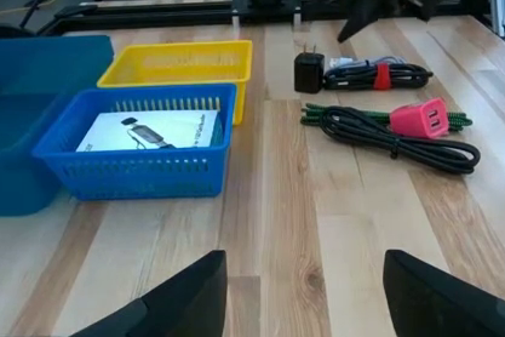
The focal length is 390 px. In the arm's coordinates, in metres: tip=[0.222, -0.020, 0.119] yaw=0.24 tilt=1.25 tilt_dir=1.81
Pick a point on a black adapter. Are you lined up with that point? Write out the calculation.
Black adapter: at (310, 61)
Where the gripper would land if lowered vertically: below the picture
Error right in the picture ≈ 0.032 m
Error up in the picture ≈ 0.391 m
Picture right, in the arm's axes = (cos(yaw), sin(yaw)) = (cos(0.24), sin(0.24)) = (0.971, 0.238)
Picture up, in the arm's axes = (-sin(yaw), cos(yaw)) = (-0.238, 0.971)
Move = error right × picture right + error up × picture up = 0.032 × (0.971, 0.238) + 0.391 × (-0.238, 0.971) = (-0.062, 0.387) m
Goal = tip + move = (0.222, -0.020) + (-0.062, 0.387) = (0.160, 0.367) m
Length of the move = √((-0.062)² + 0.387²) = 0.392 m
Lined up (within 0.02 m)? 0.392 ≥ 0.02, so no
